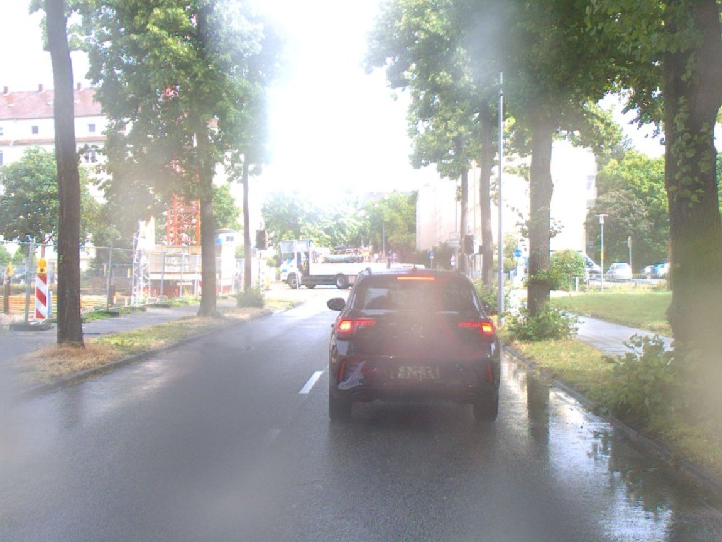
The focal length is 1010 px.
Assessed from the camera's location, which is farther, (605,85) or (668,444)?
(605,85)

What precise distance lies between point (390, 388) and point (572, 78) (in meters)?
12.8

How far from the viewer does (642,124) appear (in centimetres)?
2348

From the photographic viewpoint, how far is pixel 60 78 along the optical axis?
55.0ft

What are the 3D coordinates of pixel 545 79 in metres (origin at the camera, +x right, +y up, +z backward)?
(3.84, 3.81, -20.99)

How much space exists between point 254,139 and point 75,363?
16.6 meters

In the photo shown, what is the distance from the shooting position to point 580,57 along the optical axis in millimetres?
20367

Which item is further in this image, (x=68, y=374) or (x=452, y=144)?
(x=452, y=144)

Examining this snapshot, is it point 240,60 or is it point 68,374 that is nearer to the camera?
point 68,374

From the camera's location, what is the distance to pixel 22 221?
79328mm

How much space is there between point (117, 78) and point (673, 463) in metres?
25.2

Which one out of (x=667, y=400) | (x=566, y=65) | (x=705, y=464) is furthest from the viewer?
(x=566, y=65)

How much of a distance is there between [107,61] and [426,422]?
21.7 m

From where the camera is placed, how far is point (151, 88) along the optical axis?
27189 mm

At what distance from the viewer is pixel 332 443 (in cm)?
971

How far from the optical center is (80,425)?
10.6 meters

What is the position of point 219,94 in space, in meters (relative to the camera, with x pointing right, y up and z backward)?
(-3.81, 4.55, -27.68)

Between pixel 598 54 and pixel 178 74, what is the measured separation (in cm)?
1131

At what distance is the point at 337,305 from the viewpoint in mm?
9879

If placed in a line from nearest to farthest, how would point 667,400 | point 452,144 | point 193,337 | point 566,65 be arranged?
1. point 667,400
2. point 566,65
3. point 193,337
4. point 452,144

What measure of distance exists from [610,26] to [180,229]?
188 ft

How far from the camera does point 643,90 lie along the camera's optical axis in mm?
24043

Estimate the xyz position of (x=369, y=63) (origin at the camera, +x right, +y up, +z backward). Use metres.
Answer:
(0.30, 6.51, -33.51)
